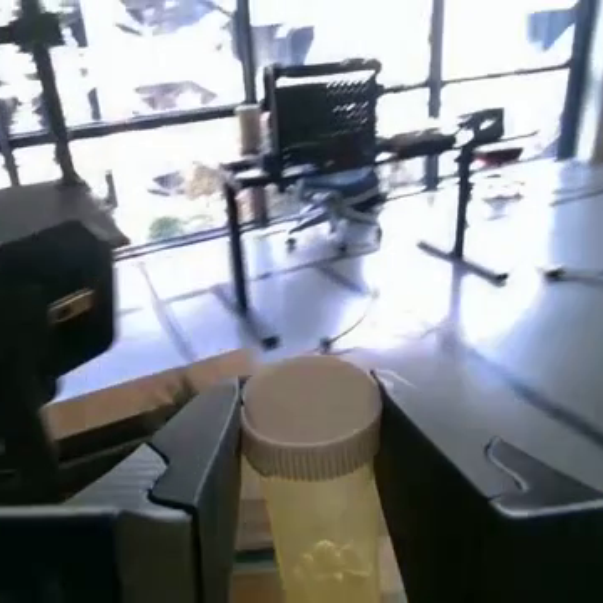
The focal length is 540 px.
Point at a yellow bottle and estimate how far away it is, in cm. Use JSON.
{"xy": [310, 396], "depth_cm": 9.5}
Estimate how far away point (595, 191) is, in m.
3.993
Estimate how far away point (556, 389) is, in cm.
200.0
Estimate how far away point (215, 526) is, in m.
0.071
